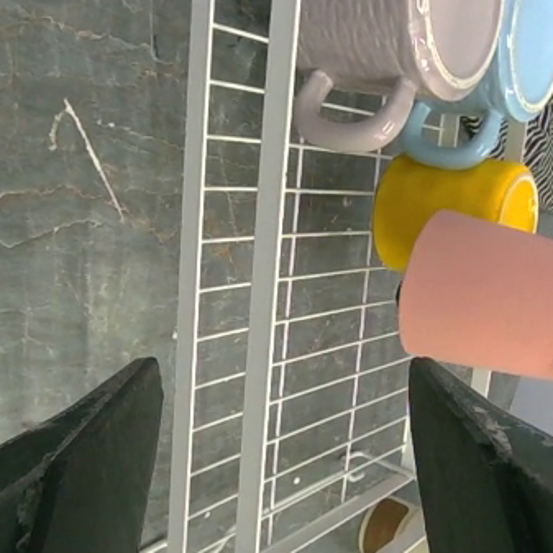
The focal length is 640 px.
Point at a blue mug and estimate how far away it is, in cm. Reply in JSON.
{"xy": [517, 86], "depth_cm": 38.0}
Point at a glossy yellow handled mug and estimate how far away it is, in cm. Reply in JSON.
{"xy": [496, 192], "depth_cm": 39.3}
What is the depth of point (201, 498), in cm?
43.0
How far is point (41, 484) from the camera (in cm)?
7.9
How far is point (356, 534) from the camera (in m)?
0.61
